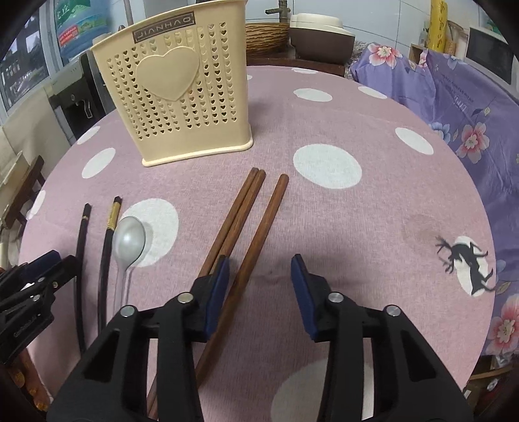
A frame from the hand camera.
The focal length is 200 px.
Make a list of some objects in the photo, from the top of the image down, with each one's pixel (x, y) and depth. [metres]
beige plastic basket: [176, 80]; 0.132 m
black chopstick: [112, 223]; 0.150 m
gray spoon: [128, 241]; 0.129 m
brown wooden chopstick: [224, 242]; 0.138 m
brown wooden chopstick: [212, 350]; 0.095 m

